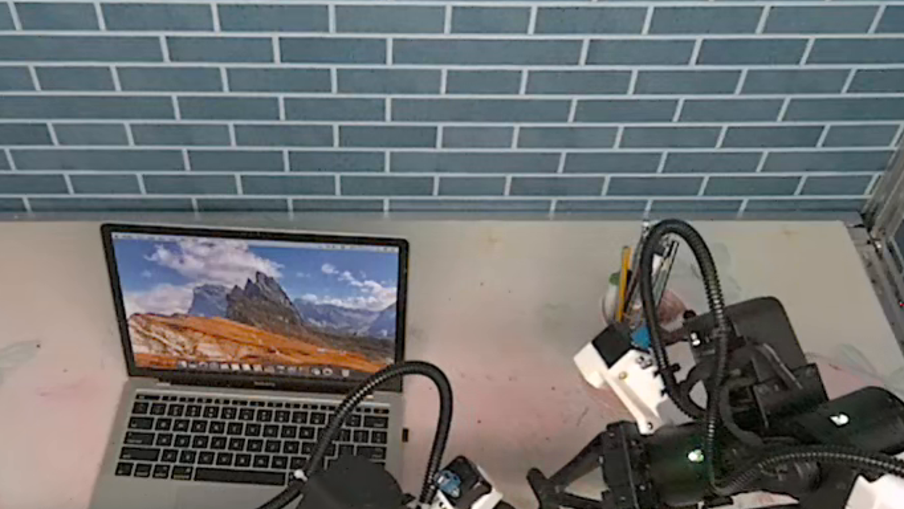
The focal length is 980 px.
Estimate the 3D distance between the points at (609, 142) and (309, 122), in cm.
36.3
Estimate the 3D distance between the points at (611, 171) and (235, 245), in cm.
52.4
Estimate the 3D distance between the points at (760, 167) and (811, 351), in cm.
25.6
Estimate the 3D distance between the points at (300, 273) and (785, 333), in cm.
47.8
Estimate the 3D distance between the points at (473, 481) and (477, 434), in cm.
30.8
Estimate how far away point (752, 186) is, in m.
1.24
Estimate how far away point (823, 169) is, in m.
1.22
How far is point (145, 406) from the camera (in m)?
1.05
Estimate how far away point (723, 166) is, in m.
1.22
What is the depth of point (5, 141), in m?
1.18
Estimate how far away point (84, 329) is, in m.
1.12
